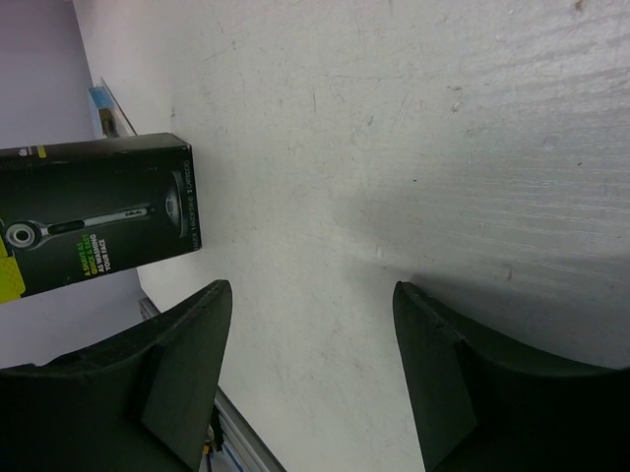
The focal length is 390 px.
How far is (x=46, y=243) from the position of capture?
10.59 inches

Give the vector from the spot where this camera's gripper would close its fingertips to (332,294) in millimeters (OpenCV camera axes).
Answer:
(12, 11, 41)

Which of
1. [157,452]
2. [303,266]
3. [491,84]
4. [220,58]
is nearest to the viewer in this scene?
[157,452]

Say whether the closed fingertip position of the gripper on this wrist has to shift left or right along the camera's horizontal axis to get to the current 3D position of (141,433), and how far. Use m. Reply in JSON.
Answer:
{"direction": "left", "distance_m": 0.030}

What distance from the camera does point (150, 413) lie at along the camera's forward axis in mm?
78

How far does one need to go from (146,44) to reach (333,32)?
268 millimetres

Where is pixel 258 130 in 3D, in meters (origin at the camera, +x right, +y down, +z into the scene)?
(-0.030, -0.057, 0.212)

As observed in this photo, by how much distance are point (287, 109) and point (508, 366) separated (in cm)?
15.2

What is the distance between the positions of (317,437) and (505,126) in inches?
8.51

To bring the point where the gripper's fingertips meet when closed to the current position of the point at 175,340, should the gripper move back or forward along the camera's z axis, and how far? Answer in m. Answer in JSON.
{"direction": "back", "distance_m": 0.058}

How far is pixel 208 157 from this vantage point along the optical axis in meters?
0.283

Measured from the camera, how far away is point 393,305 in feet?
0.480

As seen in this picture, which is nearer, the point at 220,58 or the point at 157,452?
the point at 157,452

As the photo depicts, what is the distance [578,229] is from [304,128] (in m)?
0.118

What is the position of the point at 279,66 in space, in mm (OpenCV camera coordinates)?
(-16, -79, 182)

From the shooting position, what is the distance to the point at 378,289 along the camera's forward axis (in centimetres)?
16.1

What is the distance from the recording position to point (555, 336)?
0.343ft

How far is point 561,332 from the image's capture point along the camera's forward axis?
10.3 centimetres

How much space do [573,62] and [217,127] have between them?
214 millimetres

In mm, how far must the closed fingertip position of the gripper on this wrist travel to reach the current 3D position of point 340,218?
37

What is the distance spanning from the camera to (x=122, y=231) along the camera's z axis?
297 millimetres

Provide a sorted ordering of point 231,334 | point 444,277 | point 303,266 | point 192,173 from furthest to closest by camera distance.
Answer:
point 231,334
point 192,173
point 303,266
point 444,277

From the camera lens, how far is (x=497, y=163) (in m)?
0.107

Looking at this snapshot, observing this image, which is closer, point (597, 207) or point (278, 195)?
point (597, 207)

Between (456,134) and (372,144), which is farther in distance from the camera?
(372,144)

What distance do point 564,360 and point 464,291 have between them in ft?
0.176

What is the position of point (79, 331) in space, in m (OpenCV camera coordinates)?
(-0.434, 0.181, 0.713)
